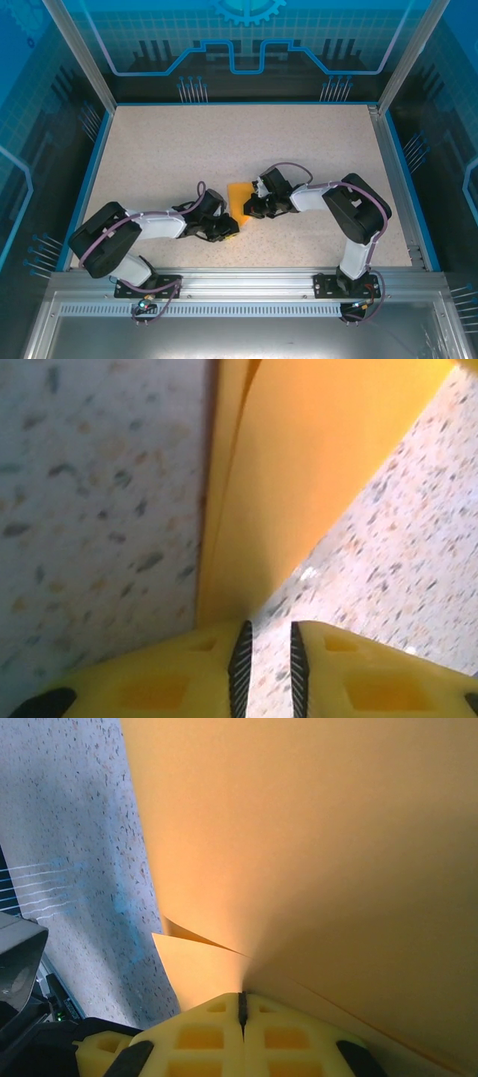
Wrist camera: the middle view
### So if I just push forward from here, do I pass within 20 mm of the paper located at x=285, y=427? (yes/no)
No

